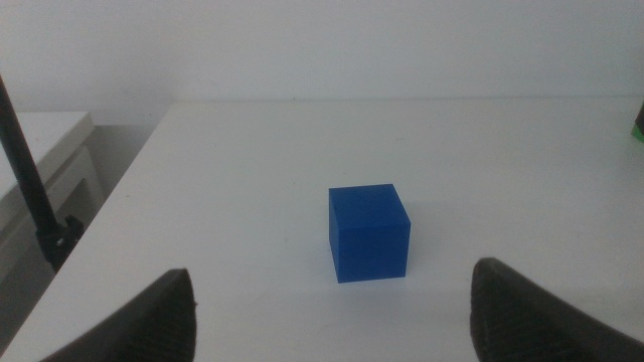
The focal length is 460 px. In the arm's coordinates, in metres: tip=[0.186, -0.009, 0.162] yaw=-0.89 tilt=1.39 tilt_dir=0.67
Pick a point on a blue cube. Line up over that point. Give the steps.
Blue cube: at (368, 230)
Going straight down, the gripper lands: below the image
Offset right in the image ≈ 0.030 m
Offset up in the image ≈ 0.159 m
Image right, in the arm's axes = (cos(yaw), sin(yaw)) = (cos(-0.89), sin(-0.89)) = (0.629, -0.777)
Image up, in the arm's axes = (-sin(yaw), cos(yaw)) = (0.777, 0.629)
Move = offset right * image right + offset up * image up = 0.030 * (0.629, -0.777) + 0.159 * (0.777, 0.629) = (0.142, 0.077) m
Goal = tip + move = (0.186, -0.009) + (0.142, 0.077) = (0.328, 0.068) m
Distance to move = sqrt(0.142^2 + 0.077^2) = 0.162 m
Lined up before moving (within 0.02 m)? 0.162 >= 0.02, so no
